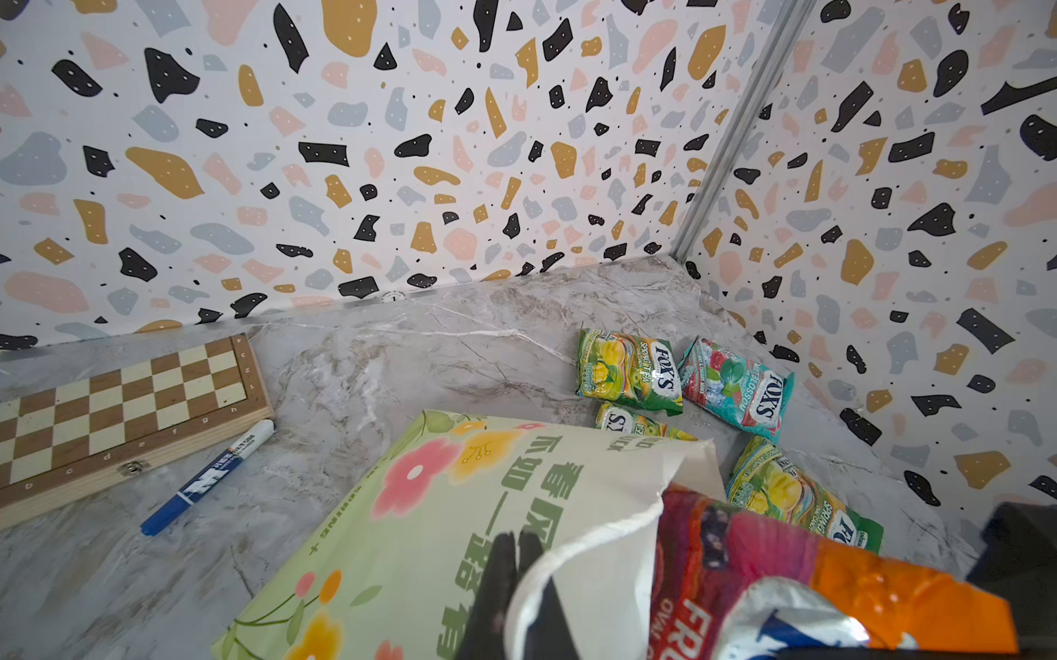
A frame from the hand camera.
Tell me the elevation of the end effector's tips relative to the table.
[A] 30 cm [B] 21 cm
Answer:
A
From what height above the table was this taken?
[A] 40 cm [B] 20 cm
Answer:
A
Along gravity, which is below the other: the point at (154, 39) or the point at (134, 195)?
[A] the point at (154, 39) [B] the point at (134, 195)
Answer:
B
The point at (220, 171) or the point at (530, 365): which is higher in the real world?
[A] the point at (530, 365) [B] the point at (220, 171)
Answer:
B
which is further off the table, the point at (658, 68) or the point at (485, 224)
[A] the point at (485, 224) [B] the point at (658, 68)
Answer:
B
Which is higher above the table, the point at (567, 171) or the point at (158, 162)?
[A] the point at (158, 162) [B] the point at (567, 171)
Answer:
A
